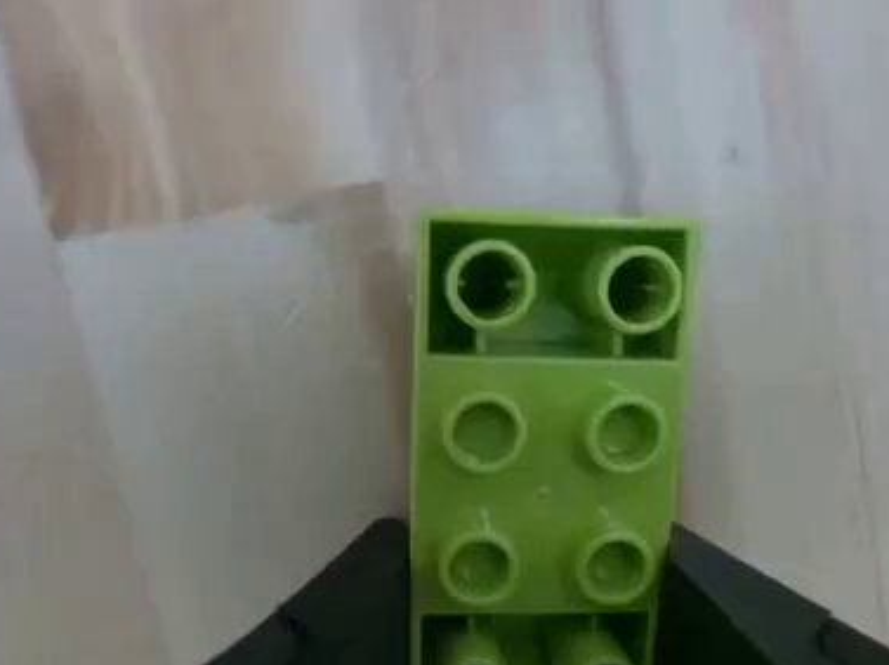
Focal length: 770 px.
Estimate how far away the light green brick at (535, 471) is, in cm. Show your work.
Physical span ≈ 3.2 cm
Edges: (411, 465), (679, 479)
Apparent span = sqrt((679 - 411)^2 + (479 - 465)^2) = 268 px
Depth = focal length * physical span / apparent span = 770 * 3.2 / 268 = 9.2 cm
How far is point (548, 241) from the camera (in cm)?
9.0
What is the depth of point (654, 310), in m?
0.089
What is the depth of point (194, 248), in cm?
9.3
